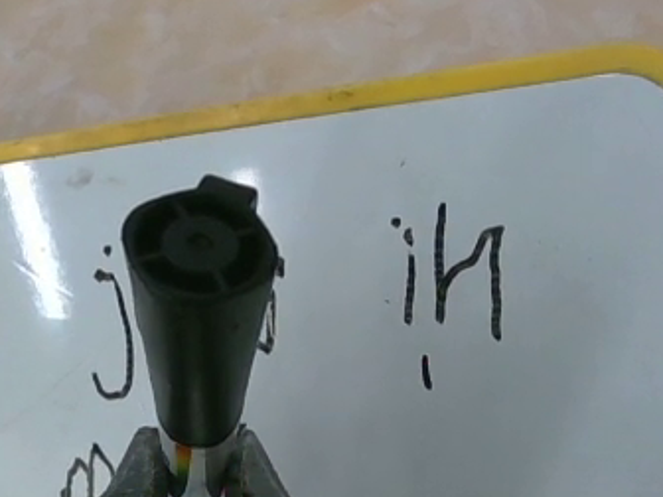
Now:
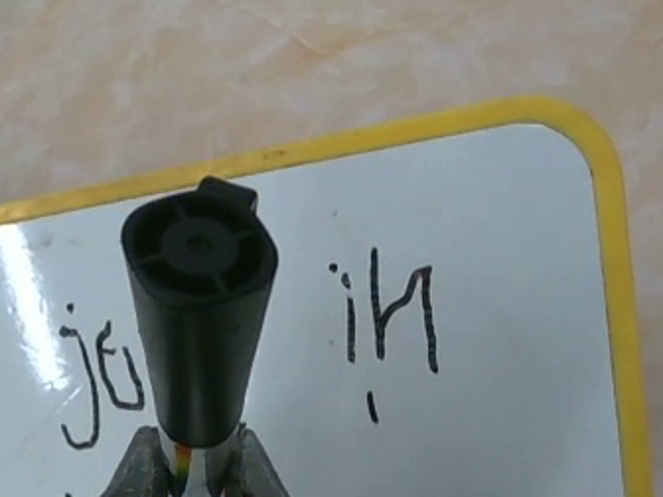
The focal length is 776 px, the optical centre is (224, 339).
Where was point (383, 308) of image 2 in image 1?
[447, 268]
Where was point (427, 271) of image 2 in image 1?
[498, 231]
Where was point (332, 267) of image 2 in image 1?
[394, 221]
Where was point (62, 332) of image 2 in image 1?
[97, 276]
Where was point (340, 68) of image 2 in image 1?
[387, 7]
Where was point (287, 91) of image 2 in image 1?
[329, 30]
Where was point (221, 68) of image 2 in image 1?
[261, 1]
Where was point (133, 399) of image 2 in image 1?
hidden
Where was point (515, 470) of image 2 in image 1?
[574, 446]
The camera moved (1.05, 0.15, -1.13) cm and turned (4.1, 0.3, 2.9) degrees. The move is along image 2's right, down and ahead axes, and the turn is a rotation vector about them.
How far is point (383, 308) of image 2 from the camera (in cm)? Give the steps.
Same point in image 1: (447, 268)
Lens distortion: small
Corrected for the turn = (447, 268) rotated by (-4.1, -0.3, -2.9) degrees = (439, 313)
Disparity in x = 439 − 383 = 56 px
Pixels from centre = 439 − 224 = 215 px
Depth = (focal length × move right − pixels from centre × move ahead) ÷ disparity = (776 × 1.05 − 215 × (-1.13)) ÷ 56 = (814.8 − (-242.95)) ÷ 56 = 1057.75 ÷ 56 = 18.9 cm
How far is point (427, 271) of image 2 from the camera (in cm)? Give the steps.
Same point in image 1: (498, 231)
Lens distortion: small
Corrected for the turn = (498, 231) rotated by (-4.1, -0.3, -2.9) degrees = (487, 274)
Disparity in x = 487 − 427 = 60 px
Pixels from centre = 487 − 224 = 263 px
Depth = (focal length × move right − pixels from centre × move ahead) ÷ disparity = (776 × 1.05 − 263 × (-1.13)) ÷ 60 = (814.8 − (-297.19)) ÷ 60 = 1111.99 ÷ 60 = 18.5 cm
